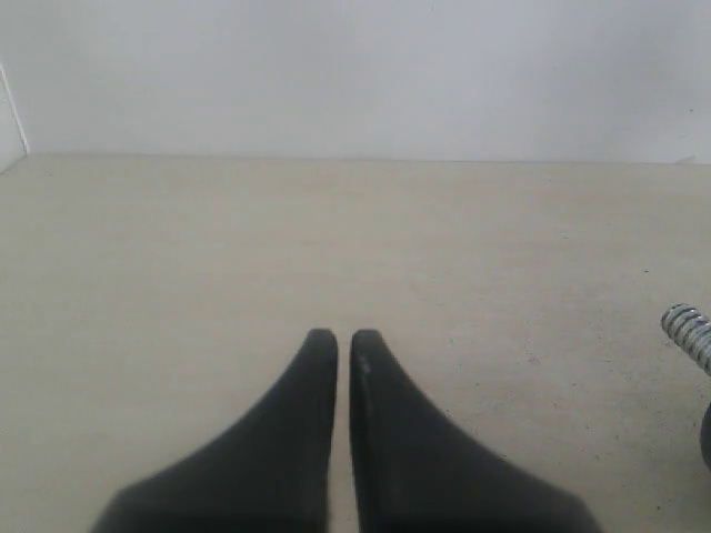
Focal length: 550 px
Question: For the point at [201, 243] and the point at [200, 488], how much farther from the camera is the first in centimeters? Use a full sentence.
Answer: The point at [201, 243] sits deeper in the scene than the point at [200, 488], by 43.9 centimeters.

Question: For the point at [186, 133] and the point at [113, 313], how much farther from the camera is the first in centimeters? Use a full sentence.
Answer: The point at [186, 133] sits deeper in the scene than the point at [113, 313], by 24.6 centimeters.

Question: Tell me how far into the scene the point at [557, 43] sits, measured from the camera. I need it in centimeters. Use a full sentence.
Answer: The point at [557, 43] appears at a camera distance of 57.2 centimeters.

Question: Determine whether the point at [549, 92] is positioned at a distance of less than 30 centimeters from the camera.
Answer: no

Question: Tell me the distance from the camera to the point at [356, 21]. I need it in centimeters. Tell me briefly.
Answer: The point at [356, 21] sits 57.8 centimeters from the camera.

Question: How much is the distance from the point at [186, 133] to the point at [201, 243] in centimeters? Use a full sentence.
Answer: A string stretched from the point at [186, 133] to the point at [201, 243] would measure 21.7 centimeters.

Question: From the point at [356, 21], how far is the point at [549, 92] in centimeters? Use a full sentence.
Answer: A string stretched from the point at [356, 21] to the point at [549, 92] would measure 22.3 centimeters.

